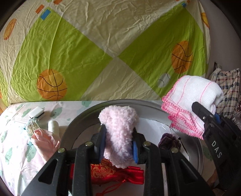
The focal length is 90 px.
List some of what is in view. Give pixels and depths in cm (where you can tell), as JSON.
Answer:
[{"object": "red pouch", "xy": [114, 171], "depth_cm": 10.2}, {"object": "purple scrunchie", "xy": [169, 141], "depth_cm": 16.1}, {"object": "metal basin", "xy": [84, 117], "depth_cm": 19.6}, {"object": "white roll", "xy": [53, 125], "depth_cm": 19.5}, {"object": "sponge", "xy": [37, 113]}]

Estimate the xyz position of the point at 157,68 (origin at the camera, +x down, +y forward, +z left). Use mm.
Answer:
(-138, 322, -159)

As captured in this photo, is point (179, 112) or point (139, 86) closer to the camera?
point (179, 112)

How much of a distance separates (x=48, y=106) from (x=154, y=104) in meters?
0.40

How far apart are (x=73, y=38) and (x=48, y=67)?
138mm

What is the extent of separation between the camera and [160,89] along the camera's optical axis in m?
0.37

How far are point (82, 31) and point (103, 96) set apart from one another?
257 millimetres

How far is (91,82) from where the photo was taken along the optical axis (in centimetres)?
32.3

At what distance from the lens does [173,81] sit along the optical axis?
349mm

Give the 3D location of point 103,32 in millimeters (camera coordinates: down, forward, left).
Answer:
(-213, 217, 44)

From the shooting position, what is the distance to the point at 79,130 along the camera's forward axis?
0.19 meters

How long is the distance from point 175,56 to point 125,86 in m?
0.25

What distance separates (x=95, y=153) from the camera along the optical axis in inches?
2.73

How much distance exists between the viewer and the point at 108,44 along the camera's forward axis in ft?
0.80

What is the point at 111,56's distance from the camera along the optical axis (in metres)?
0.27

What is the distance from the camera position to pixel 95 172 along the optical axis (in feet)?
0.31

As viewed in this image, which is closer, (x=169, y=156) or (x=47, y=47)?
(x=169, y=156)

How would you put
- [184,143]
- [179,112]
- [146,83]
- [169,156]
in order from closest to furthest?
[169,156], [179,112], [184,143], [146,83]
